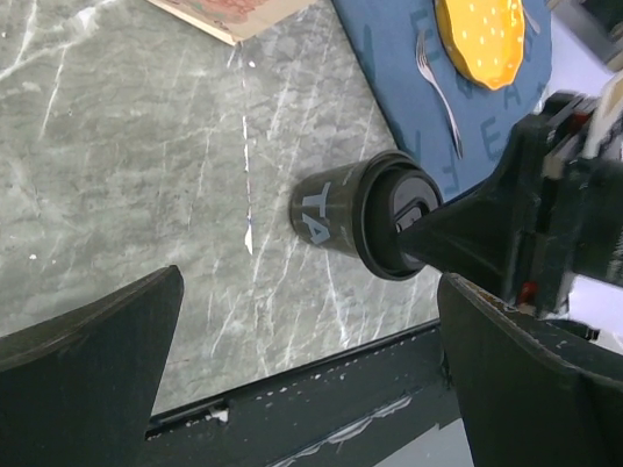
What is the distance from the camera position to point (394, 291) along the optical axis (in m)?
0.484

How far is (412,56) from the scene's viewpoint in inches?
18.92

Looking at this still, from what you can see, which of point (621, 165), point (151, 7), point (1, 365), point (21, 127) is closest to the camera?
point (1, 365)

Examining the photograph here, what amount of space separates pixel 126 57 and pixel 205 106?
0.201 feet

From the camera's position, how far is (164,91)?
316 mm

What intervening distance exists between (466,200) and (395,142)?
0.832 feet

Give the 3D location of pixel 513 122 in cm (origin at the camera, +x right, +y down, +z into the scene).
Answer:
(29.2, -16.1, 64.5)

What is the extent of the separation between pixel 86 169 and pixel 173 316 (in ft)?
0.600

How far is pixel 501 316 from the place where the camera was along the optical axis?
0.333 ft

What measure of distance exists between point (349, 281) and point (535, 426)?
1.184ft

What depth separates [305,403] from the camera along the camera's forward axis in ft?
1.329

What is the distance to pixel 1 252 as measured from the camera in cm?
25.9

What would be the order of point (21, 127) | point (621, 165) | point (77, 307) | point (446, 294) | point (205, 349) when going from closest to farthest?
point (446, 294) < point (621, 165) < point (21, 127) < point (77, 307) < point (205, 349)

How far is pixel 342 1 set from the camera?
41.1cm

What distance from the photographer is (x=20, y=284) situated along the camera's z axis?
265mm

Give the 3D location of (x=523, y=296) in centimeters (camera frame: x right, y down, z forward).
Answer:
(10.5, 3.1, 22.0)

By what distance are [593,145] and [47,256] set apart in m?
0.291

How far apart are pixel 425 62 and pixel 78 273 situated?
0.409m

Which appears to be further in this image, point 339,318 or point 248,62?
point 339,318

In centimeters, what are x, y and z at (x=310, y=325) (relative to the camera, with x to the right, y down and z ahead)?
(0.0, 8.2, 40.9)

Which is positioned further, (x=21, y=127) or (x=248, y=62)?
(x=248, y=62)

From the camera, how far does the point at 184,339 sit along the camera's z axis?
1.088 ft

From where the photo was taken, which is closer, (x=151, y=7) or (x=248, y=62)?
(x=151, y=7)
